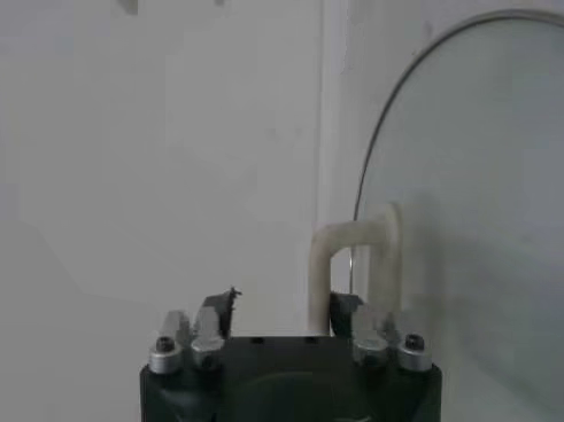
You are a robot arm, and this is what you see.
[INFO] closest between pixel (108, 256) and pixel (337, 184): pixel (337, 184)
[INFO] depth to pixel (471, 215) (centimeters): 18.5
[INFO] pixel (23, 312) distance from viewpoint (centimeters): 50.1
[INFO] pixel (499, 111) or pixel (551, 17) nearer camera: pixel (551, 17)
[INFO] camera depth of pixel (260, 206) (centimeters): 53.8
